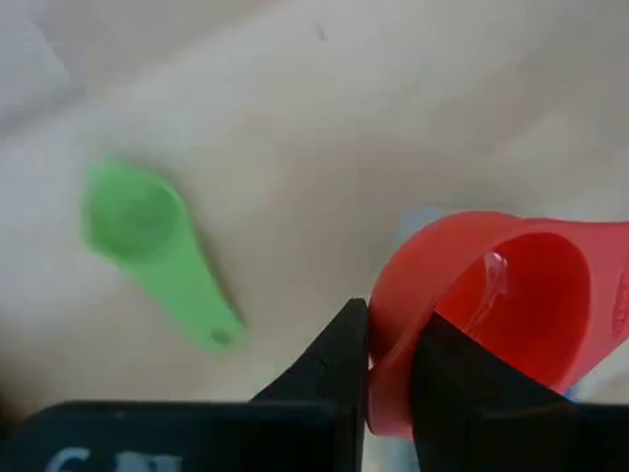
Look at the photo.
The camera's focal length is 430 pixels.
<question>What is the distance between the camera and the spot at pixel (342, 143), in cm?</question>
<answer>Looks like 26.7 cm.</answer>
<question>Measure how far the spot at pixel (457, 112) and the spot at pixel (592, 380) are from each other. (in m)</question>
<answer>Estimated: 0.274 m.</answer>
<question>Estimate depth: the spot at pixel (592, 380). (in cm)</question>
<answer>I'd say 36.0 cm.</answer>
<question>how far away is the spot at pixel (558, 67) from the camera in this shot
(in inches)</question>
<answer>About 11.2 in from the camera.</answer>
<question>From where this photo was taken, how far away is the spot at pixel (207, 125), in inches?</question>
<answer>Roughly 9.8 in.</answer>
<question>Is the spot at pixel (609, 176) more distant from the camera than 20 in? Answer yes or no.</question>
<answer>No.</answer>
